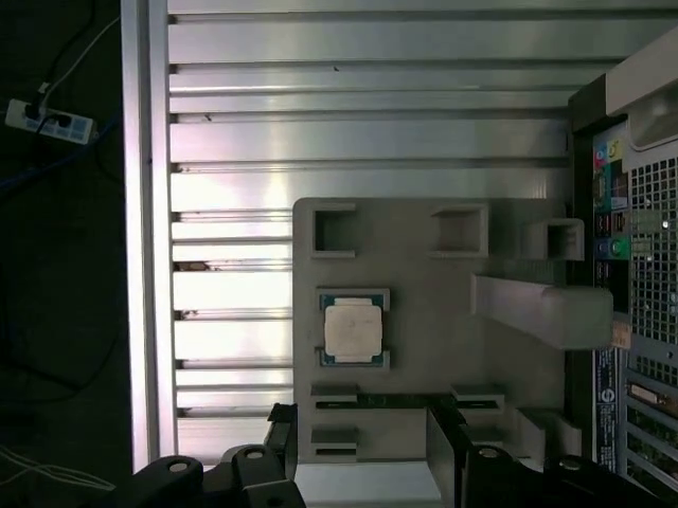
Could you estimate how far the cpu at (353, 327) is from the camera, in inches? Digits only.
12.4

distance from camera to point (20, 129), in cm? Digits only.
109.6

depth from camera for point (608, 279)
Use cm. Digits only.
30.1

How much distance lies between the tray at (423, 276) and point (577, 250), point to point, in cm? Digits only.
11.0

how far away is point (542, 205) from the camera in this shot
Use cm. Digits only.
32.8

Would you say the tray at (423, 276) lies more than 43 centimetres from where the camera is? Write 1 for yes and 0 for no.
0

